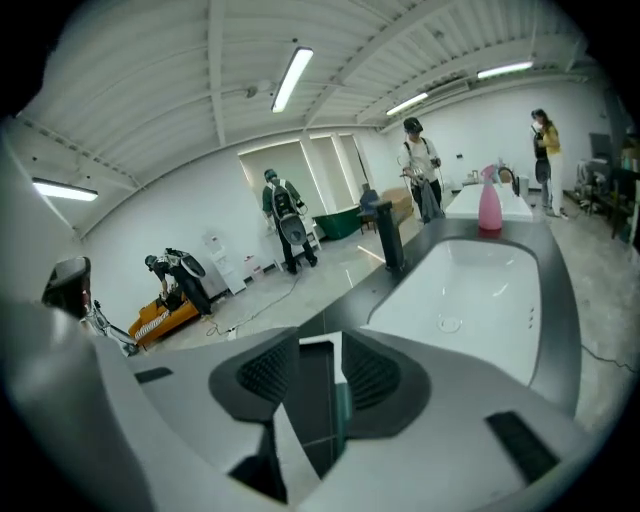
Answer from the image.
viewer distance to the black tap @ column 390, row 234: 0.348 m
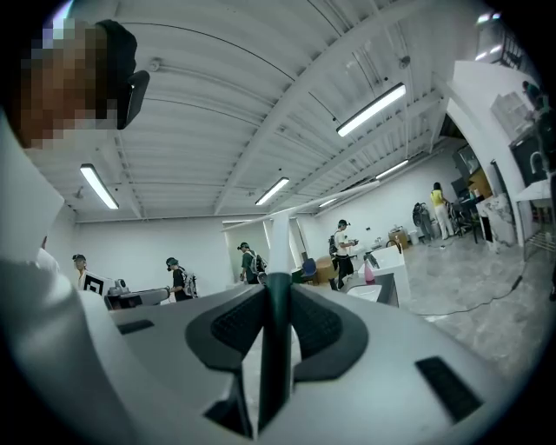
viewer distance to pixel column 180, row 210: 2.909 m
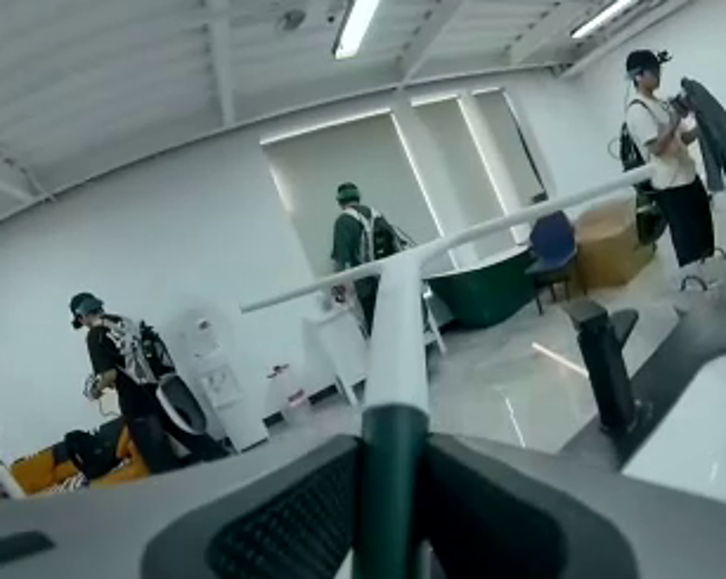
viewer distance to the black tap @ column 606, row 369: 0.396 m
